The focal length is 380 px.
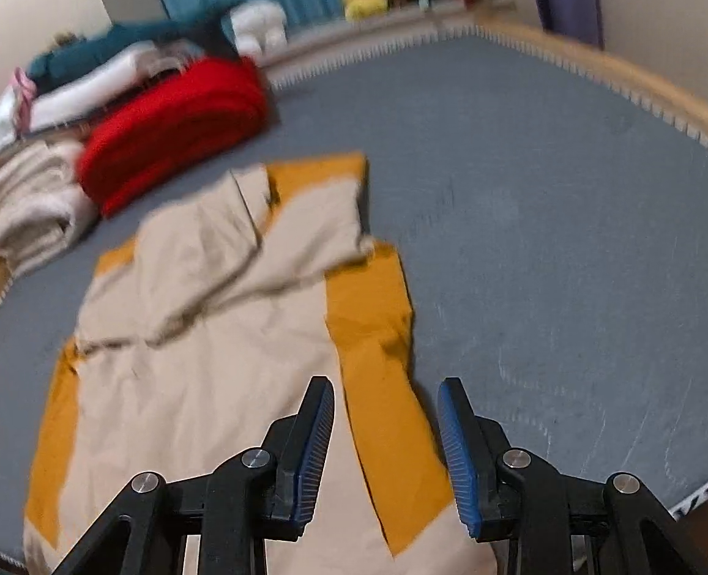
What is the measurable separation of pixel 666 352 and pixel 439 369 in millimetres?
234

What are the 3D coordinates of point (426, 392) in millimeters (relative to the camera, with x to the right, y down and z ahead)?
(66, 98, 339)

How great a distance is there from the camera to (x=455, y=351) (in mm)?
358

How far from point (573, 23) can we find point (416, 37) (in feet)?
1.975

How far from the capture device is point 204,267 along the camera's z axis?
1.733 ft

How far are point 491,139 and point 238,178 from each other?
47.9cm

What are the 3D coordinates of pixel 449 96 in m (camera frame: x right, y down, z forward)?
(0.216, -0.446, 0.783)

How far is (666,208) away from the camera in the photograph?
0.377 m

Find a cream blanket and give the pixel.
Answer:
[26, 209]

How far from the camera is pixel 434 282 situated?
425 mm

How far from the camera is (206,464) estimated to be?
0.318m

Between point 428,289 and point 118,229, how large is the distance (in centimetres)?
91.1

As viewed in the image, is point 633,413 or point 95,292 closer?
point 633,413

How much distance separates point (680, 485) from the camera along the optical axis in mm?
190

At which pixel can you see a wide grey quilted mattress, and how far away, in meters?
(595, 215), 0.413 meters

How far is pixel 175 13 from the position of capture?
4.826 feet

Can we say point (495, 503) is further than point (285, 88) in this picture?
No

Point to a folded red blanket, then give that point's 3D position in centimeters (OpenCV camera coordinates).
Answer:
(173,136), at (-48.2, -39.4, 86.1)

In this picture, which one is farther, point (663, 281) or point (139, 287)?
point (139, 287)

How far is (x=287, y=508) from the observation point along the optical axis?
0.230 ft
